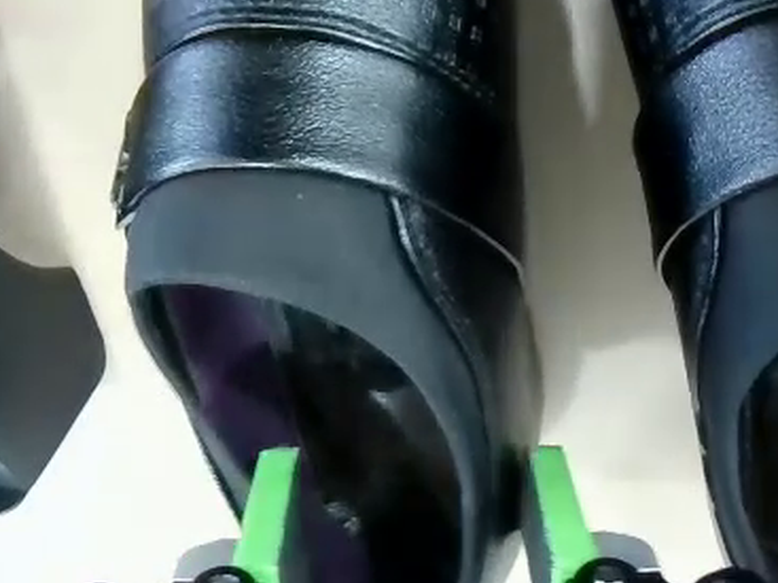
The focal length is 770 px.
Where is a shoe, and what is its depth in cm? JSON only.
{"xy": [321, 177], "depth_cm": 11.2}
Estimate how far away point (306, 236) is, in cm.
11.1
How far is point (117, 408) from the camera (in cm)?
28.0
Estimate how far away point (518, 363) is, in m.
0.131
